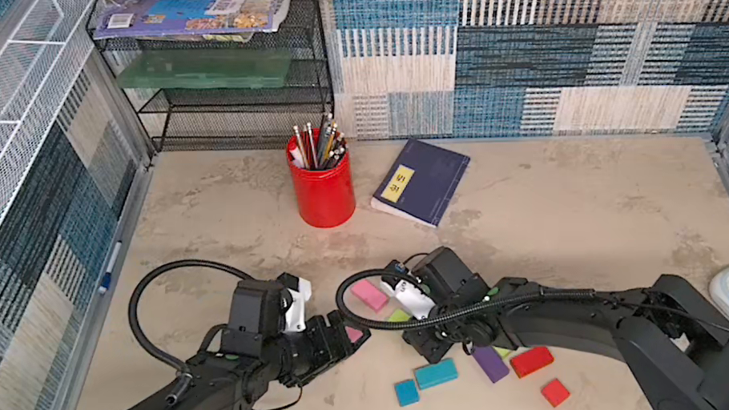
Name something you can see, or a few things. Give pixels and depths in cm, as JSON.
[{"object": "black mesh shelf rack", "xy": [195, 67], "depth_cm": 101.2}, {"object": "pencils in cup", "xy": [323, 146], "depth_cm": 104.7}, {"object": "dark blue notebook", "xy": [420, 181], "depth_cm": 116.1}, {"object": "colourful magazine on rack", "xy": [212, 10], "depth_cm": 84.9}, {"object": "purple block", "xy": [492, 363], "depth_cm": 92.8}, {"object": "green folder in rack", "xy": [149, 70], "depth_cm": 101.7}]
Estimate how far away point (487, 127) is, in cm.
126.2
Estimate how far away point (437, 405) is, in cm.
90.6
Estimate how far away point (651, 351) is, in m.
0.520
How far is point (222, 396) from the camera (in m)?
0.610
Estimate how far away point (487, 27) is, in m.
1.080
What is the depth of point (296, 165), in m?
1.034
